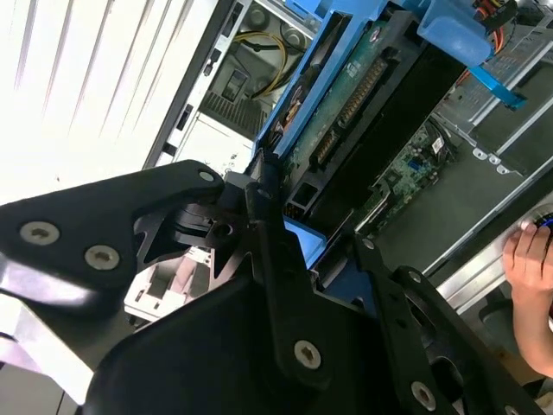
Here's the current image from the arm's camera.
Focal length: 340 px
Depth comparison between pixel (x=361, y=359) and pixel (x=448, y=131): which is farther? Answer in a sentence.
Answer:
For pixel (x=361, y=359) versus pixel (x=448, y=131), the deeper object is pixel (x=448, y=131).
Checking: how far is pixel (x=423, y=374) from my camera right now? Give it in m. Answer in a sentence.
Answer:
Pixel (x=423, y=374) lies at roughly 0.073 m from the camera.
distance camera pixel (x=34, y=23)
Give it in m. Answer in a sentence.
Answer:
From the viewpoint of this photo, pixel (x=34, y=23) is 0.422 m away.
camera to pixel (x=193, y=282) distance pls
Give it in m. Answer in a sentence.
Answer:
Looking through the camera, pixel (x=193, y=282) is about 0.487 m away.
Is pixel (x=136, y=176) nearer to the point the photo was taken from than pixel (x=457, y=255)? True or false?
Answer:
true
